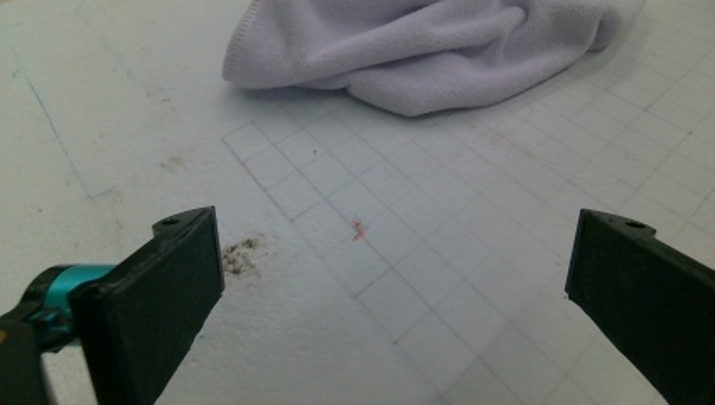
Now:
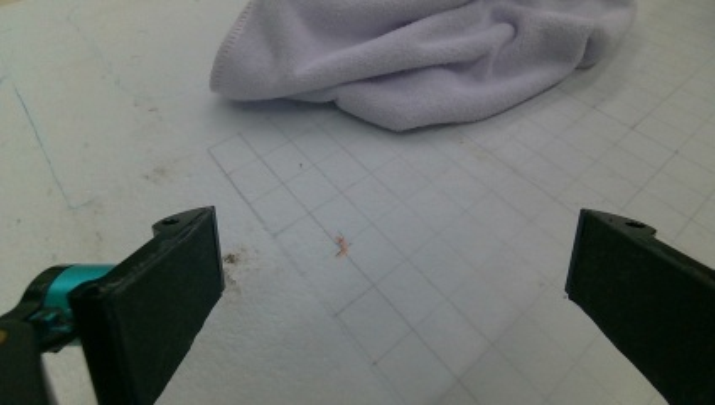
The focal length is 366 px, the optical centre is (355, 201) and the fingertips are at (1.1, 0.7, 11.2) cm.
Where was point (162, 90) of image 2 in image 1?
[174, 80]
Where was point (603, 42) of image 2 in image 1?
[614, 25]
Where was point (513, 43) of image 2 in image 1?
[524, 26]
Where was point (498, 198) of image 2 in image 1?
[512, 181]
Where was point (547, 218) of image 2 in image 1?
[561, 200]
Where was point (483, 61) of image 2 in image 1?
[494, 45]
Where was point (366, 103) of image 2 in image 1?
[378, 89]
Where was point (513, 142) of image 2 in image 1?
[525, 126]
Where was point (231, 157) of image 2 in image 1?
[246, 145]
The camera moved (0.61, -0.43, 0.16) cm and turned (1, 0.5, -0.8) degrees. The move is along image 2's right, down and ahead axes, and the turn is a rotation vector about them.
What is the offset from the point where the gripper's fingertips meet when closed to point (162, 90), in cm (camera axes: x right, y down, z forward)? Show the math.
In image 1: (174, 80)
Lens distortion: small
Corrected for the turn = (174, 80) rotated by (-1, -0.5, 0.8) degrees = (173, 84)
Disparity in x = 173 - 162 = 11 px
Pixels from centre = 173 - 355 = -182 px
Depth = (focal length * move right - pixels from centre * move ahead) / disparity = (366 * 0.61 - (-182) * 0.16) / 11 = (223.26 - (-29.12)) / 11 = 252.38 / 11 = 22.9 cm
Right of the camera = (x - centre x) * depth / focal length = (162 - 355) * 22.9 / 366 = -12.1 cm
Down from the camera = (y - centre y) * depth / focal length = (90 - 201) * 22.9 / 366 = -6.9 cm
Offset = (right, down, depth) - fingertips = (-12.1, -6.9, 22.9) - (1.1, 0.7, 11.2) = (-13.2, -7.6, 11.7) cm
Between the fingers? no
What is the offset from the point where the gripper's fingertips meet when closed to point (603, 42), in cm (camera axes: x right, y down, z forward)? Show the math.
In image 1: (614, 25)
Lens distortion: small
Corrected for the turn = (614, 25) rotated by (-1, -0.5, 0.8) degrees = (610, 37)
Disparity in x = 610 - 603 = 7 px, too small to triangulate
Estimated depth ≈ 23.5 cm
Right of the camera ≈ 16.1 cm
Down from the camera ≈ -10.3 cm
Offset = (right, down, depth) - fingertips = (16.1, -10.3, 23.5) - (1.1, 0.7, 11.2) = (15.0, -11.0, 12.3) cm
Between the fingers? no
